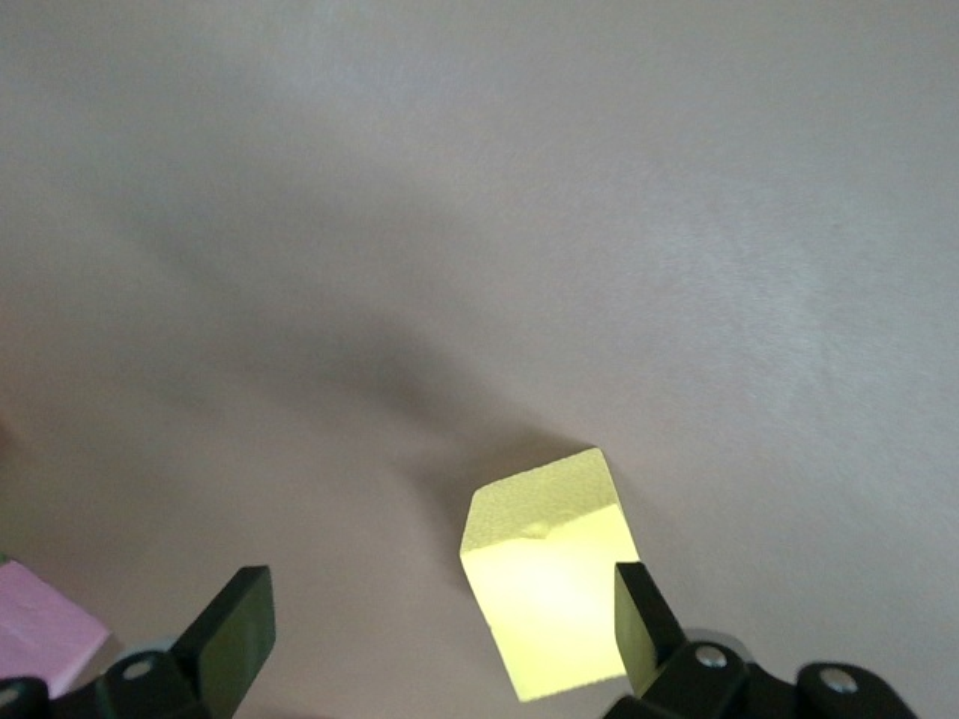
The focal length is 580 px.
Depth-wise, along the approach, the yellow block at column 547, row 538 lies in front of the fingers by three centimetres.
For alignment with the pink block at column 51, row 637, the direction of travel is left.
Along where the gripper points, the separation between its tips and the pink block at column 51, row 637 is ten centimetres.
